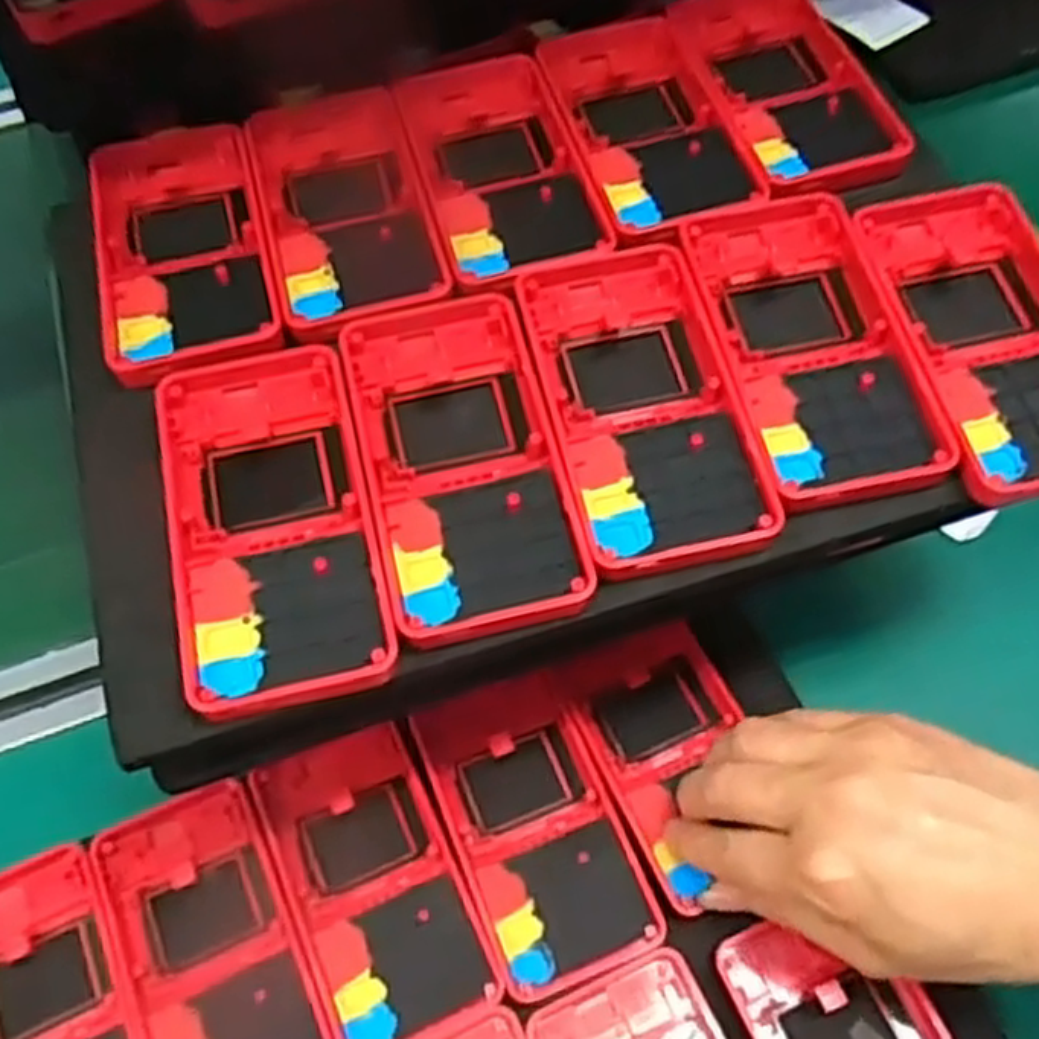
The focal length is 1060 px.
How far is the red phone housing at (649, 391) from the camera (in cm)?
35.6
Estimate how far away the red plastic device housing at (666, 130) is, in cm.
43.2
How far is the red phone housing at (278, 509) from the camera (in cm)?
33.6
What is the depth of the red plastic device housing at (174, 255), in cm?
40.0
